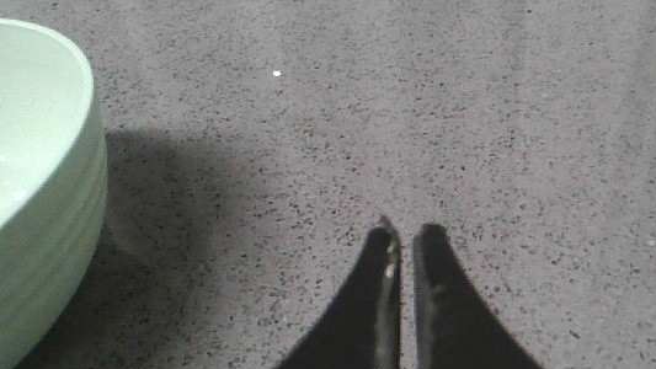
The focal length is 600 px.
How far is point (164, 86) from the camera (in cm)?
40.1
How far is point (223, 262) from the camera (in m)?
0.278
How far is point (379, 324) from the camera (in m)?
0.080
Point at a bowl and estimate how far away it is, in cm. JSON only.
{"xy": [42, 252], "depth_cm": 20.1}
